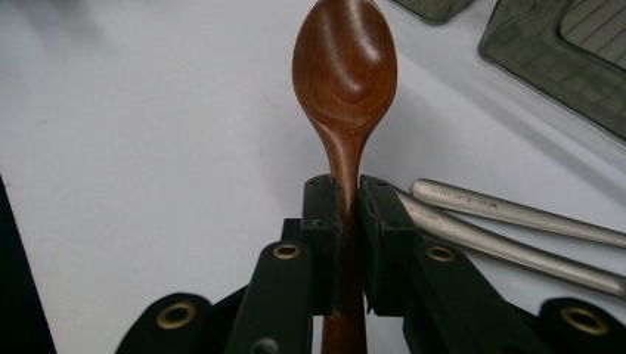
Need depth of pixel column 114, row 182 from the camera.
about 0.178 m
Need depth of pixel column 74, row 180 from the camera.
about 0.182 m
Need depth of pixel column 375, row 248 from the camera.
about 0.074 m
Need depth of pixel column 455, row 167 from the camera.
about 0.161 m
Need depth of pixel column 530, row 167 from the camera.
about 0.156 m
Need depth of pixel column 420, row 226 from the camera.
about 0.148 m
